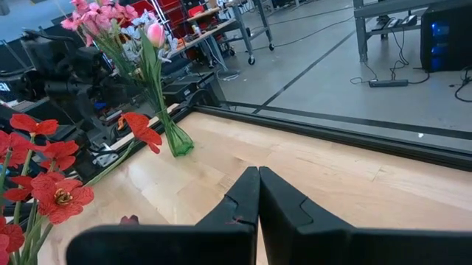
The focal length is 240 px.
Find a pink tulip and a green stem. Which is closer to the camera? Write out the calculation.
Pink tulip: pixel (156, 33), depth ≈ 46.6 cm
Green stem: pixel (38, 245), depth ≈ 16.3 cm
Depths: 16.3 < 46.6
Closer to the camera: green stem
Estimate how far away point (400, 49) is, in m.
2.516
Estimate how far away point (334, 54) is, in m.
3.040
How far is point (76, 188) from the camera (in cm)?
15.6
